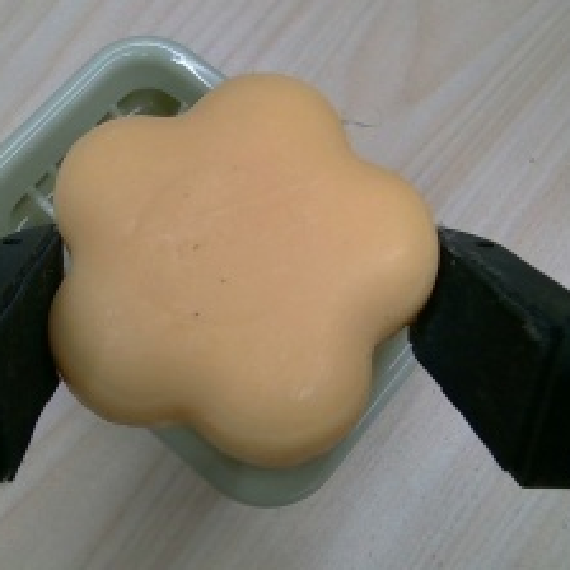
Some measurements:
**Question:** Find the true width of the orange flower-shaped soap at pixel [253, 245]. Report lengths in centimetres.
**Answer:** 5.6 cm.

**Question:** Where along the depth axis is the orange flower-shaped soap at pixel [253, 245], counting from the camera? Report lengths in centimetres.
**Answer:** 8.0 cm.

